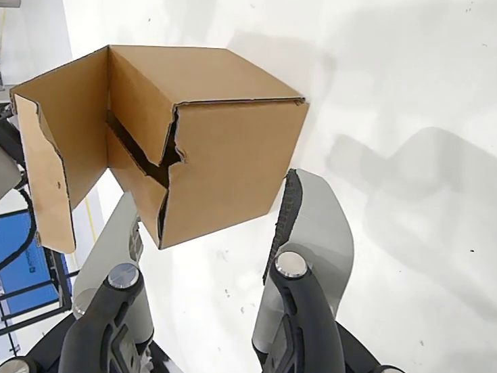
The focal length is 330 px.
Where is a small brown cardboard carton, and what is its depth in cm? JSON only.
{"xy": [193, 130], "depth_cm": 13.6}
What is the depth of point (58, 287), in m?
1.446
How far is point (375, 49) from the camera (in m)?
0.136
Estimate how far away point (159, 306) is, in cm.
43.8
